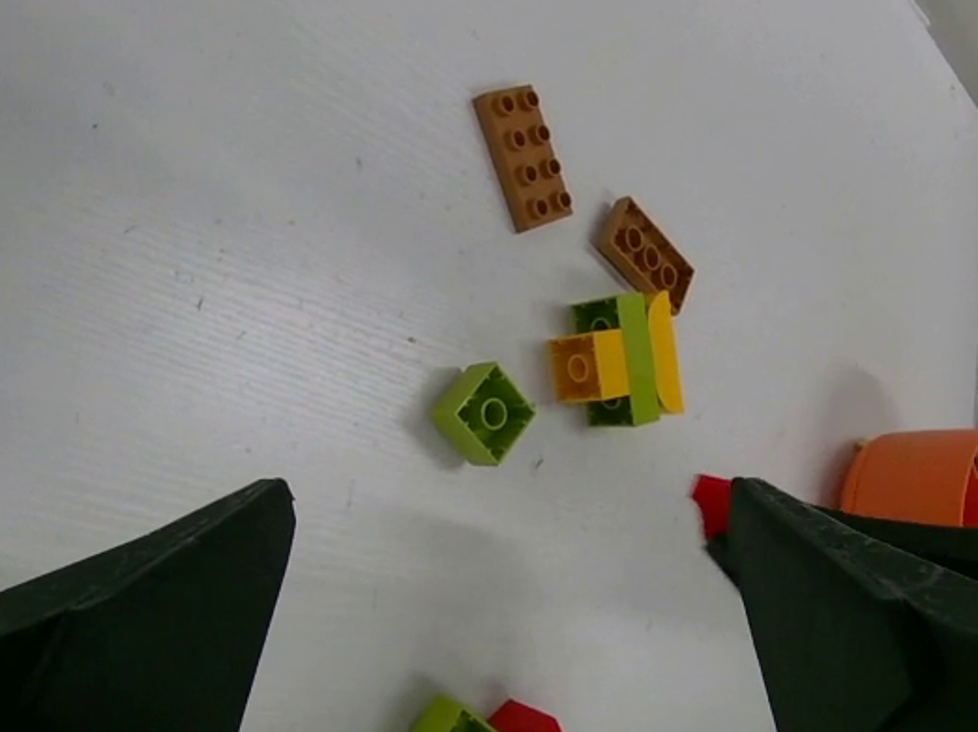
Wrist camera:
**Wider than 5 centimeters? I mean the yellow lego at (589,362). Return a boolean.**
false

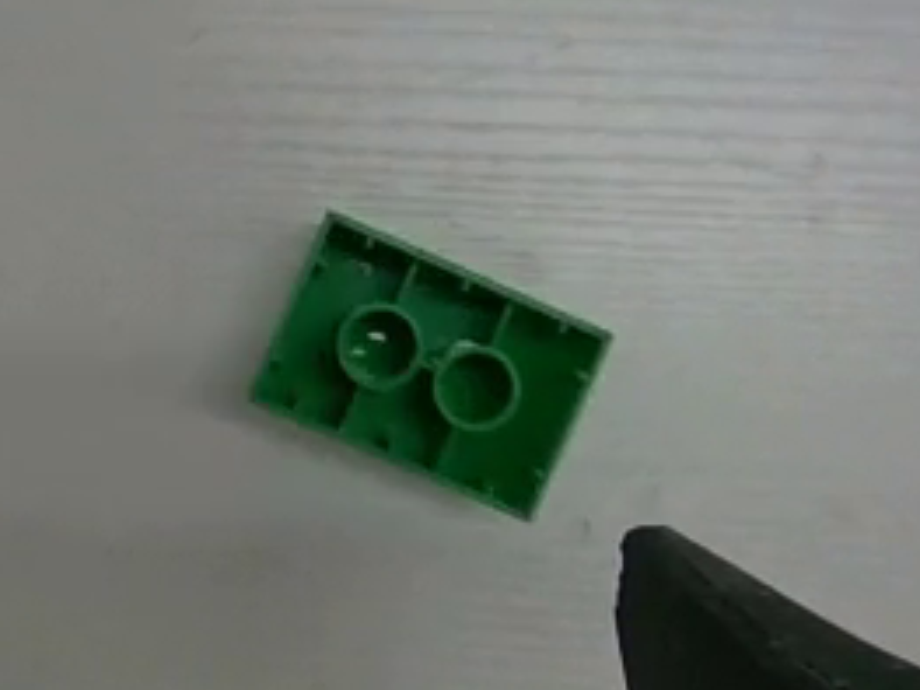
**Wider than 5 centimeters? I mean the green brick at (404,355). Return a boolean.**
false

